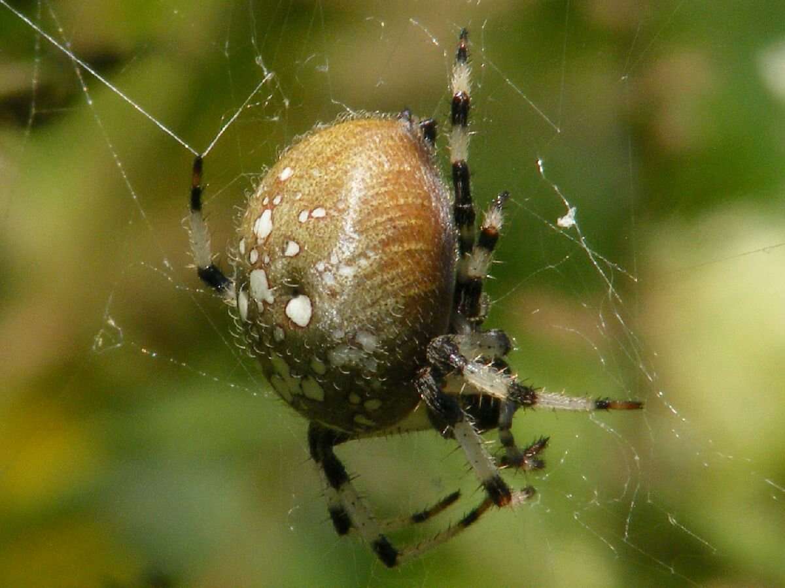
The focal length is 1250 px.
**Question:** Depth to the spider, please. Use inches.
**Answer:** 2.2

**Question:** How far would I have to move to get from the spot at pixel (x=517, y=323) to the spider seen at (x=378, y=303) in a straight line (inches)?
**Answer:** 0.6

**Question:** Give an estimate of the distance between the spot at pixel (x=560, y=36) and the spot at pixel (x=388, y=192). Use inches.
**Answer:** 0.8

**Question:** What is the depth value of the spot at pixel (x=746, y=151) (inches)?
**Answer:** 2.6

**Question:** Is the spot at pixel (x=517, y=323) less than 6 in out from the lens? Answer yes or no.
**Answer:** Yes.

**Question:** How far is the spot at pixel (x=560, y=36) from where the picture was taken (inches)?
**Answer:** 2.9

